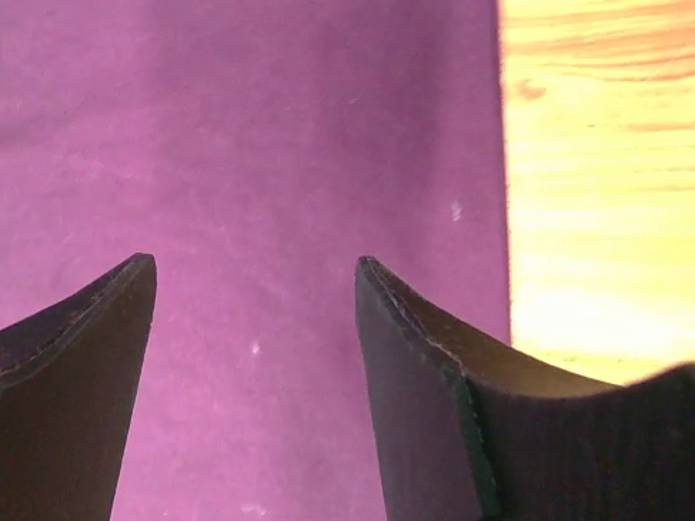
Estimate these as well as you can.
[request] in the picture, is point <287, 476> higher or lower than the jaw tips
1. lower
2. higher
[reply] 1
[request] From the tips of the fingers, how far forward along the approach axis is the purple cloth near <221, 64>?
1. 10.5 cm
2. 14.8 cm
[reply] 1
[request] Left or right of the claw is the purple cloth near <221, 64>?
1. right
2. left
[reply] 2
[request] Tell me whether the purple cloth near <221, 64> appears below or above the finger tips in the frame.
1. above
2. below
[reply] 1
